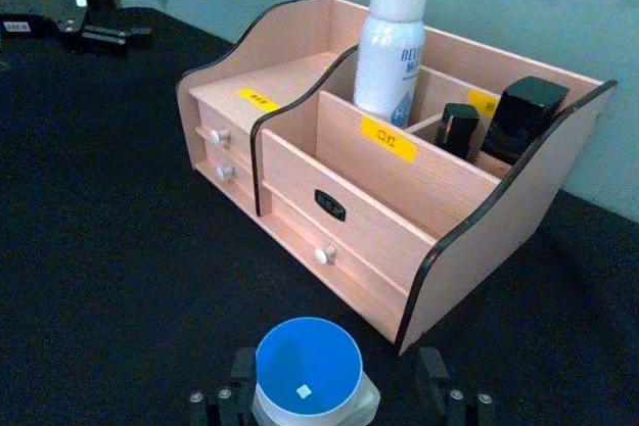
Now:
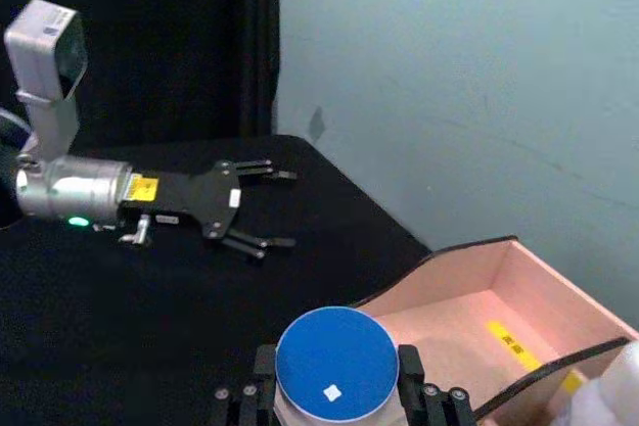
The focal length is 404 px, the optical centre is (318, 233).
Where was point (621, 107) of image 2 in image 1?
out of view
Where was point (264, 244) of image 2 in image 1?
[122, 34]
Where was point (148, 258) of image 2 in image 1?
[19, 113]
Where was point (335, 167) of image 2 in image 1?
[191, 24]
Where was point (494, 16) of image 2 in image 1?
out of view
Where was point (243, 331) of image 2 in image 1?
[134, 141]
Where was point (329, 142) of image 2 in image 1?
[179, 3]
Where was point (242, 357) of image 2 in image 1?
[138, 155]
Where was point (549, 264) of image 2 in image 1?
hidden
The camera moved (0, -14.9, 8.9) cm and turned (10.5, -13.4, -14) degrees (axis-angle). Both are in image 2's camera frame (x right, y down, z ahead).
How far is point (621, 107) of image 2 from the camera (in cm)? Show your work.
Same point in image 1: out of view, so can't triangulate
Estimated depth: about 31.7 cm
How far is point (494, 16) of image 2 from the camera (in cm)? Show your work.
Same point in image 1: out of view, so can't triangulate
Estimated depth: about 40.1 cm
